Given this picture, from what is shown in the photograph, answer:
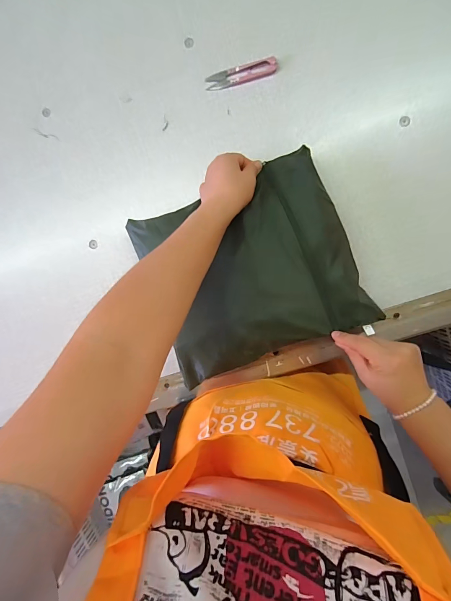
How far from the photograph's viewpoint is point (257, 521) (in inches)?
7.48

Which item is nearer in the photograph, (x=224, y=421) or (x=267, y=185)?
(x=224, y=421)

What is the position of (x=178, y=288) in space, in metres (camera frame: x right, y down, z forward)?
(-0.046, -0.011, 0.304)

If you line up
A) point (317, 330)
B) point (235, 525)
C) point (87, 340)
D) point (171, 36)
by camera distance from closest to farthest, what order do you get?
point (235, 525) < point (87, 340) < point (317, 330) < point (171, 36)

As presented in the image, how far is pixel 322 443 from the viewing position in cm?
33.5

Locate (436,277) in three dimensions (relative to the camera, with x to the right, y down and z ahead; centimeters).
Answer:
(29.4, -3.2, 42.9)

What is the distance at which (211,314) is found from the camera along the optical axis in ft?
1.323

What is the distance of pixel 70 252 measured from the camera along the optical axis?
49.9 cm

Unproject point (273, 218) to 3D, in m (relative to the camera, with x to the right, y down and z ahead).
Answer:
(0.061, -0.106, 0.399)

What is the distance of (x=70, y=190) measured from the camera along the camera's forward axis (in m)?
0.477

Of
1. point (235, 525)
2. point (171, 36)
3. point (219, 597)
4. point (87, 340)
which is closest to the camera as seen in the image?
point (219, 597)

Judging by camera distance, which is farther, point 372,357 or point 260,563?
point 372,357

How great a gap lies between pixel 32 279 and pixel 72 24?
40.3 centimetres

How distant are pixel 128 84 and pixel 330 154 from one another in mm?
321

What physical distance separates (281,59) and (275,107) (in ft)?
0.209

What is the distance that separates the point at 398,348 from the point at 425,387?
0.055m

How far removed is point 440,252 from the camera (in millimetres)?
430

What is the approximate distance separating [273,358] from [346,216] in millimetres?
233

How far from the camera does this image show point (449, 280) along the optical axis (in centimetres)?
42.6

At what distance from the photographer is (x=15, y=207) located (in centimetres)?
48.5

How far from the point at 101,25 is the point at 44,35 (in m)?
0.090

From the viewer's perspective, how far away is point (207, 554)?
0.543 ft

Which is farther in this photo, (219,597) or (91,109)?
(91,109)
